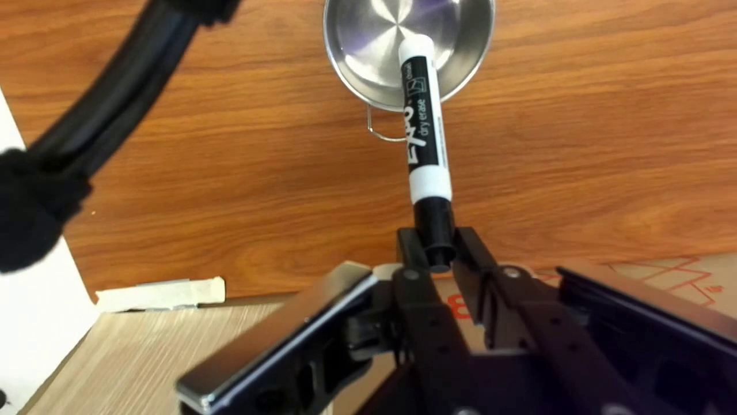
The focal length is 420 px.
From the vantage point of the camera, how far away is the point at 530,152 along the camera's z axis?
348mm

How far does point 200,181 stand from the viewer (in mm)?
355

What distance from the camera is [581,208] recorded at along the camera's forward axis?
369 mm

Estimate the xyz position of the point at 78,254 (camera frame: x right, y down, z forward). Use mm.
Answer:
(-260, 41, 379)

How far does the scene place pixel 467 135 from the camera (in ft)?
1.119

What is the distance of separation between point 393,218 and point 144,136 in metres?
0.214

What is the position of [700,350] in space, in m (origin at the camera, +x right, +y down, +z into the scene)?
(0.074, 0.031, 0.094)

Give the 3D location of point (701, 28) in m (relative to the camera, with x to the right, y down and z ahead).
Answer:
(0.243, -0.132, 0.310)

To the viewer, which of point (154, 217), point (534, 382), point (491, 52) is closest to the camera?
point (534, 382)

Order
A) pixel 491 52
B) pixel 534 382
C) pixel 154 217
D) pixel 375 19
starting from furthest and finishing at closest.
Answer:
pixel 154 217
pixel 491 52
pixel 375 19
pixel 534 382

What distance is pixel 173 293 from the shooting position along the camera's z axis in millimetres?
395

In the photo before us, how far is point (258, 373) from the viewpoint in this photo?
88 millimetres

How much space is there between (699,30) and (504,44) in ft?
0.470

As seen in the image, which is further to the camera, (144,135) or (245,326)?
(245,326)

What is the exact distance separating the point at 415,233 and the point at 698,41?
0.300 meters

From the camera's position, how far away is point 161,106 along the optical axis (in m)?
0.328

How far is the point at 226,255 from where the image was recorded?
1.258 ft

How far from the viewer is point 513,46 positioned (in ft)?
1.029

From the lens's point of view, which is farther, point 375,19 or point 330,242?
point 330,242

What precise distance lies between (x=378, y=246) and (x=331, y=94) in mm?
139

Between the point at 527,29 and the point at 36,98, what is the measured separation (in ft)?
1.223

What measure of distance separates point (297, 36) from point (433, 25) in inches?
4.02

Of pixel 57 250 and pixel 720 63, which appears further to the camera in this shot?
pixel 57 250
